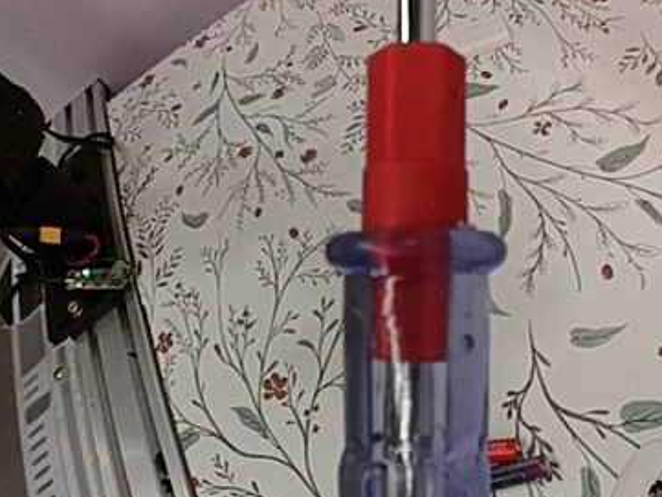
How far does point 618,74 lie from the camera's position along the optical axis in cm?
33.3

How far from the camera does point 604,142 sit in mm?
314

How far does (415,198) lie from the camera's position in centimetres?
7.6

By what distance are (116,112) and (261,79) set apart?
169mm

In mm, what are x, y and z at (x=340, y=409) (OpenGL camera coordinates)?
(4, -79, -299)

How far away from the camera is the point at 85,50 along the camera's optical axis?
599mm

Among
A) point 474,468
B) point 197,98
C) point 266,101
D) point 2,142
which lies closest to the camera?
point 474,468

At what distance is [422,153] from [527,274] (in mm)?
233

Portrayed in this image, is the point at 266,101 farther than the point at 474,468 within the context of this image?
Yes

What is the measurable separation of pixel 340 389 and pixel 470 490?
23.7 cm

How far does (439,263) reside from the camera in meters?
0.075

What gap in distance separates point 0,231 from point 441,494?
43.6 cm

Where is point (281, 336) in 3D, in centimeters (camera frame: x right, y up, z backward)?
(-2.7, -4.8, -33.9)

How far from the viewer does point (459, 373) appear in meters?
0.074

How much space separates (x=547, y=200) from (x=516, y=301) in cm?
6.0

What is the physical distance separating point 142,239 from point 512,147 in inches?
10.35

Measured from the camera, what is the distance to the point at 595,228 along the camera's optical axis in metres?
0.289

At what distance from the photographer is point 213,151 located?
457 millimetres

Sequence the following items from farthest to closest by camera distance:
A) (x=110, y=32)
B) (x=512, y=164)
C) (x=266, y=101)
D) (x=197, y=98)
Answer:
(x=110, y=32), (x=197, y=98), (x=266, y=101), (x=512, y=164)

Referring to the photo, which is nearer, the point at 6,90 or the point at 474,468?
the point at 474,468

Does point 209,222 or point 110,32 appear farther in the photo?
point 110,32

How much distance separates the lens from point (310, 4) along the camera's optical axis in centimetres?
51.5

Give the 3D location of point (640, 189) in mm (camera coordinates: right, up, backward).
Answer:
(155, 32, -289)
